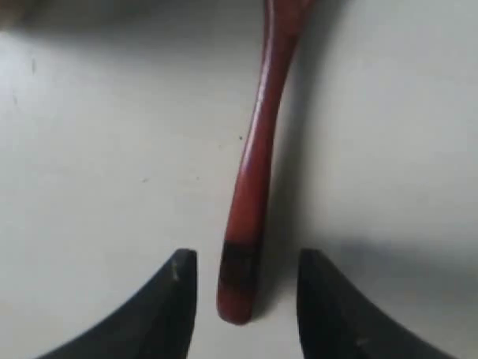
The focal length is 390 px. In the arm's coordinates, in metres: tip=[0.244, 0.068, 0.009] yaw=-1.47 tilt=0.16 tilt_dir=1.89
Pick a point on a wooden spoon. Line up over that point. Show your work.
Wooden spoon: at (285, 15)
Where the gripper would land: (254, 254)
Offset right in the picture ≈ 0.006 m
Offset up in the picture ≈ 0.075 m
Picture right, in the arm's axes = (cos(yaw), sin(yaw)) = (cos(-1.47), sin(-1.47)) = (0.101, -0.995)
Picture up, in the arm's axes = (-sin(yaw), cos(yaw)) = (0.995, 0.101)
Move = offset right · picture right + offset up · picture up = 0.006 · (0.101, -0.995) + 0.075 · (0.995, 0.101) = (0.075, 0.002) m
New position = tip + move = (0.244, 0.068) + (0.075, 0.002) = (0.319, 0.070) m
Distance to move = √(0.075² + 0.002²) = 0.075 m
Lined up already (within 0.02 m)? 0.075 ≥ 0.02, so no
